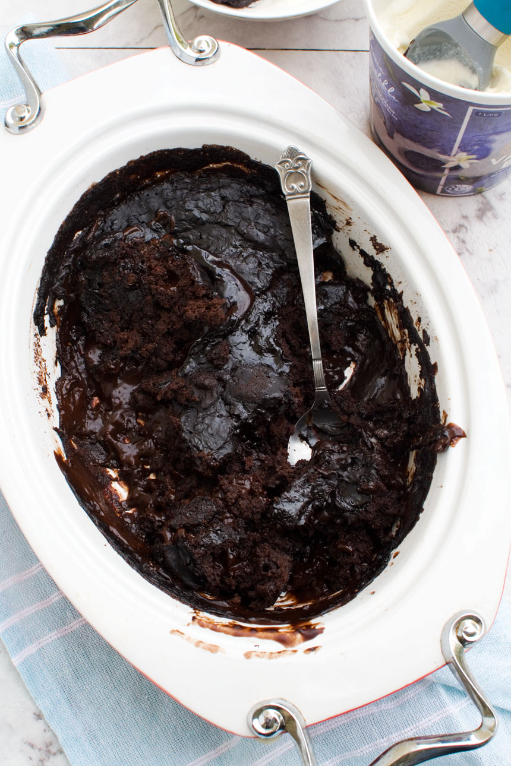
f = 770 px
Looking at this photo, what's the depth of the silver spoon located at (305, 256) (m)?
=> 0.436 m.
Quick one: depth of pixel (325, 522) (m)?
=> 0.433 m.
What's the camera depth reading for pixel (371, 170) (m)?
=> 0.421 m.
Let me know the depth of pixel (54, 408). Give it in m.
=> 0.448 m.
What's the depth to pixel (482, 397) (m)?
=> 0.401 m.
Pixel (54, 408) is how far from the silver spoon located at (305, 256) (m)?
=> 0.170 m.
